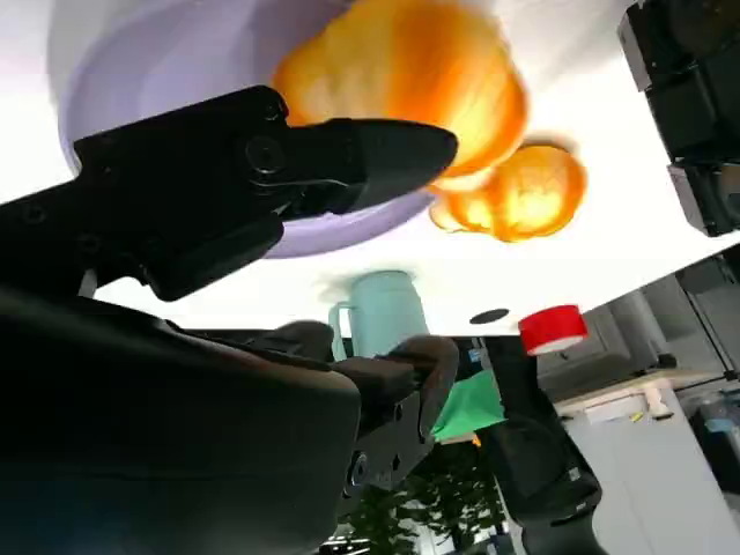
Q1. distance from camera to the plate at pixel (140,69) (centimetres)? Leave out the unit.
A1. 19.2

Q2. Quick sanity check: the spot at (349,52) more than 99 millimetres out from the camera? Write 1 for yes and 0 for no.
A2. 1

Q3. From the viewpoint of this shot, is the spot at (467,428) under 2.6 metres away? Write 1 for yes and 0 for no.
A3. 1

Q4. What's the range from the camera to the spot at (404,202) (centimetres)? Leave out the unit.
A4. 29.6

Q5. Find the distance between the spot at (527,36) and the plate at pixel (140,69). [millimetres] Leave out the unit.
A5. 178

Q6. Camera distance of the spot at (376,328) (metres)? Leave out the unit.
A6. 0.403

